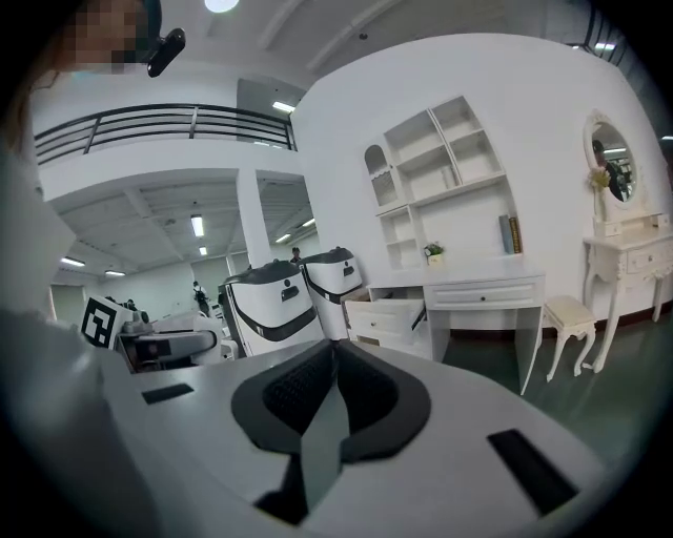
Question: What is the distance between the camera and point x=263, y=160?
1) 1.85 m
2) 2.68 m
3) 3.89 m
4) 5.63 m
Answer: 1) 1.85 m

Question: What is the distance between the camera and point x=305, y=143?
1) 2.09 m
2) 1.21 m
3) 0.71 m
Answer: 1) 2.09 m

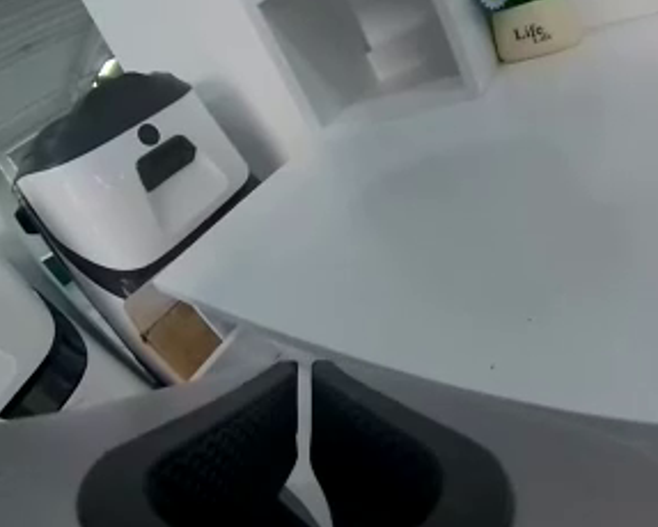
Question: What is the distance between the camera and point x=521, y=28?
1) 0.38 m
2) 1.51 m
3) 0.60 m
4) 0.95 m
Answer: 1) 0.38 m

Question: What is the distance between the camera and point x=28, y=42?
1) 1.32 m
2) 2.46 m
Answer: 2) 2.46 m

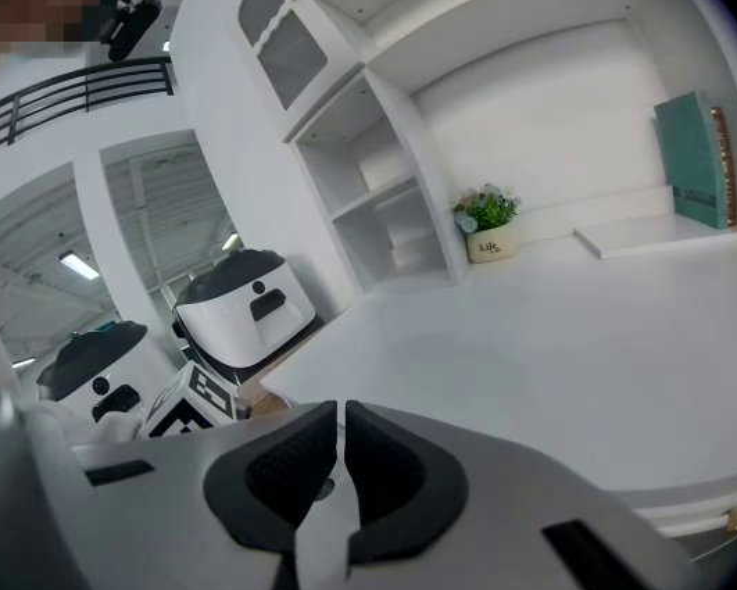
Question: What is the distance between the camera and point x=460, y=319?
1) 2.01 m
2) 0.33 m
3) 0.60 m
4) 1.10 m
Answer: 2) 0.33 m

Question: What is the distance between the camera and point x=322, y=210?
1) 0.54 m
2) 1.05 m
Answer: 1) 0.54 m

